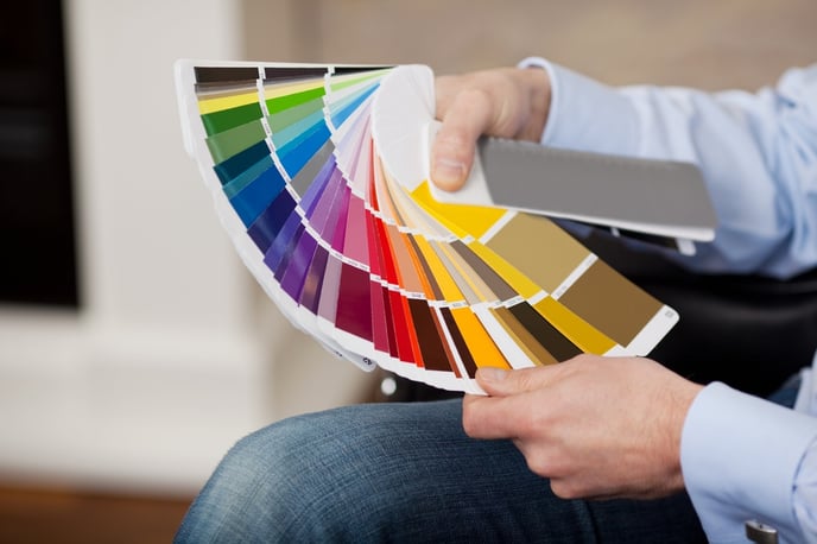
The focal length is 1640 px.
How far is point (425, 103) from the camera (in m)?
1.157
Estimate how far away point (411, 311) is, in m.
1.102
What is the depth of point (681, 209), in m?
1.215
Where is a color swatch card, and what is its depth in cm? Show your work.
Pixel: (393, 232)
Opposite edges: (179, 93), (646, 353)
Size in the image = √((646 − 179)² + (353 − 93)²) = 534 px
Actual size ≈ 36.0 cm
Depth = focal length × actual size ÷ size in the image = 1640 × 36.0 ÷ 534 = 110.6 cm
